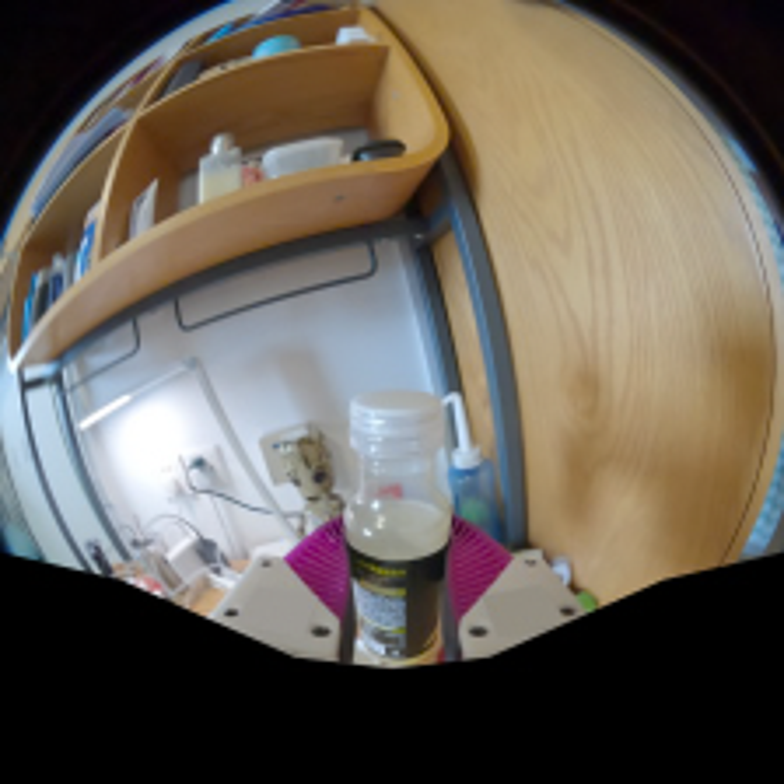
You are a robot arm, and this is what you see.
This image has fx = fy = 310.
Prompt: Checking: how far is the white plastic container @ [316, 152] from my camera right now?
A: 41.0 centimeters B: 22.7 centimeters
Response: B

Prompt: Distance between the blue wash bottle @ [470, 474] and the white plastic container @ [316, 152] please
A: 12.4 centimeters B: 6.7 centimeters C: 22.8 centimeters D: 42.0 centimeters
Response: D

